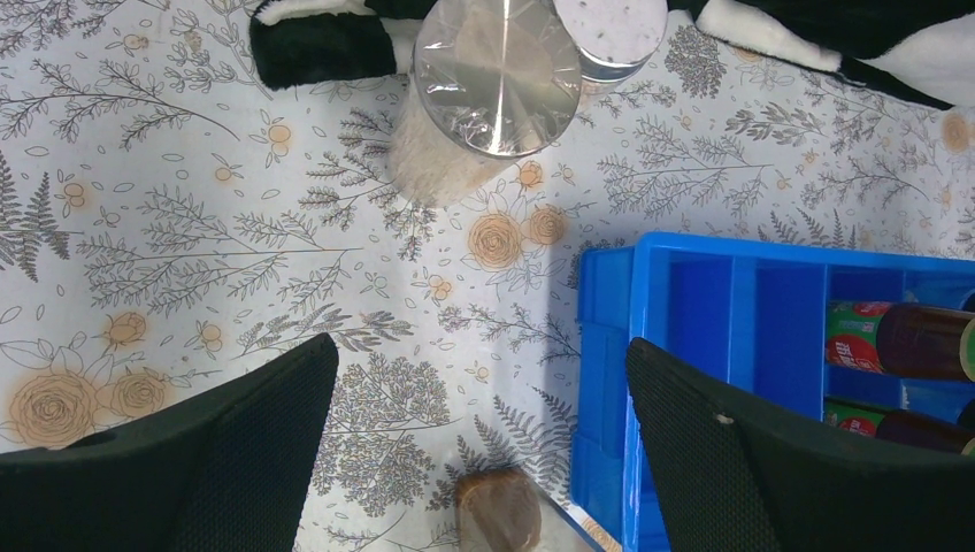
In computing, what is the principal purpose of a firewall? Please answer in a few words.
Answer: Filtering network traffic for security
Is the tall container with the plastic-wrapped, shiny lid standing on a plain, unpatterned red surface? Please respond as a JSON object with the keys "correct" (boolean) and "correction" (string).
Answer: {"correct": false, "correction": "The surface is whitish and printed with flowers and leafy sprigs."}
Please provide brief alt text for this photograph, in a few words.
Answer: Robot gripper above a floral-patterned tabletop
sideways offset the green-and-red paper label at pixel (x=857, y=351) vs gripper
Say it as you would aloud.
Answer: right by twenty-six centimetres
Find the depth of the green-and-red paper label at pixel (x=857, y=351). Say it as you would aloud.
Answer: thirty-five centimetres
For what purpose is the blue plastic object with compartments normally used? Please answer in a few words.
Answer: Storing and organising items
